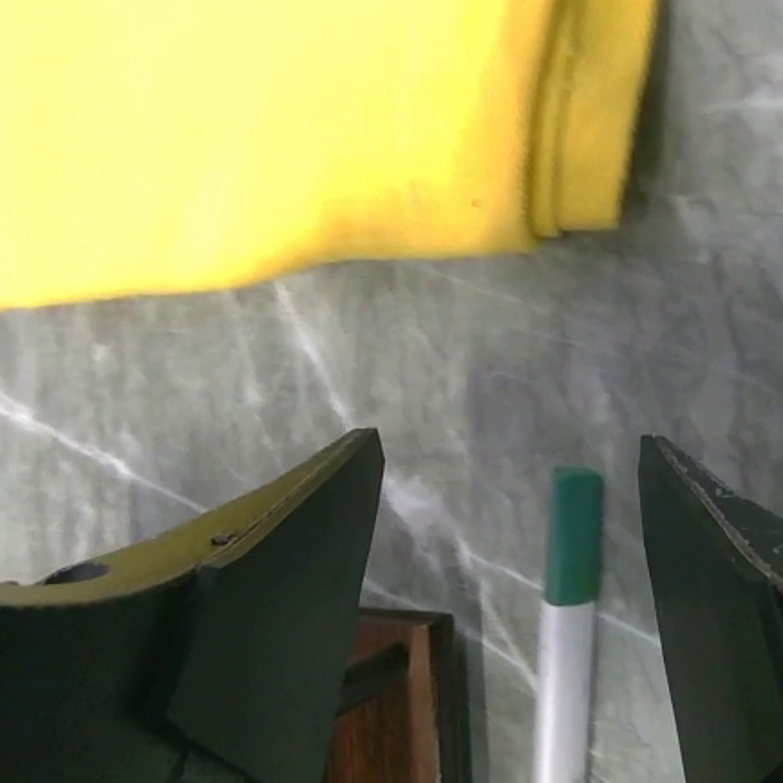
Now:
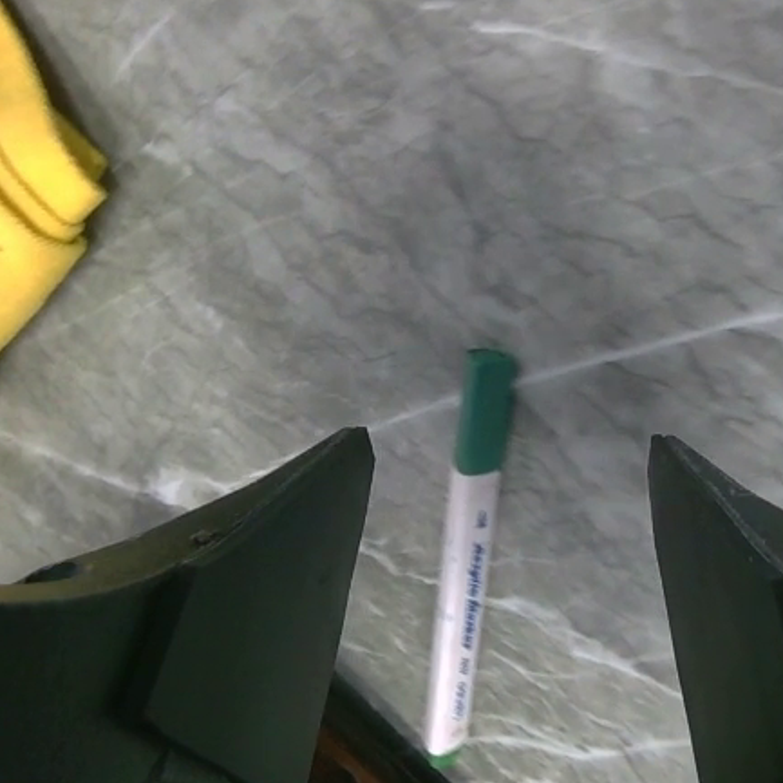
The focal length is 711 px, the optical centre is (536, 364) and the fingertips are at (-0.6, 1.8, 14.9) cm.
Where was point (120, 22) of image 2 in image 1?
[759, 63]
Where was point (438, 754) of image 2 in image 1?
out of view
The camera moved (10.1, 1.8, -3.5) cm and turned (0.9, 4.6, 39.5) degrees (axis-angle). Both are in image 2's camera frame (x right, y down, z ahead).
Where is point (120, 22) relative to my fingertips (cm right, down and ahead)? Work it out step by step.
Same point in image 1: (759, 63)
Lens distortion: small
Corrected for the turn = (759, 63) rotated by (-0.9, -4.6, -39.5) degrees = (468, 25)
Shift in x = 468 - 120 = 348 px
Pixels from centre = 468 - 536 = -68 px
Depth = (focal length * move right - pixels from centre * move ahead) / shift = (711 * 10.1 - (-68) * (-3.5)) / 348 = (7181.1 - 238) / 348 = 6943.1 / 348 = 20.0 cm
Right of the camera ~ -11.9 cm
Down from the camera ~ -9.7 cm
From the fingertips = (right, down, depth) - fingertips = (-11.9, -9.7, 20.0) - (-0.6, 1.8, 14.9) = (-11.3, -11.5, 5.1) cm
Between the fingers? no
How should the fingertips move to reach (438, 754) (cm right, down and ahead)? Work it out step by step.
Same point in image 1: out of view, so can't triangulate
Depth by eye ~ 20.1 cm
Right of the camera ~ -2.8 cm
Down from the camera ~ 11.2 cm
From the fingertips = (right, down, depth) - fingertips = (-2.8, 11.2, 20.1) - (-0.6, 1.8, 14.9) = (-2.2, 9.4, 5.2) cm
Between the fingers? no
